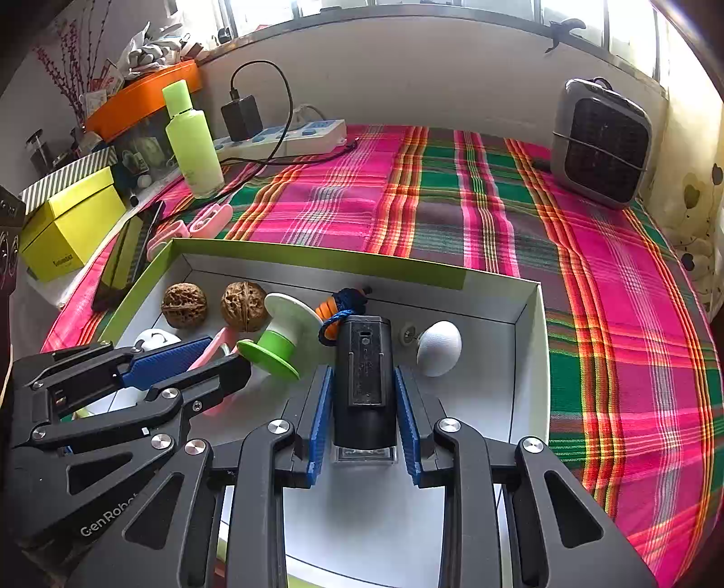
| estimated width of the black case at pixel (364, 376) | 25 millimeters |
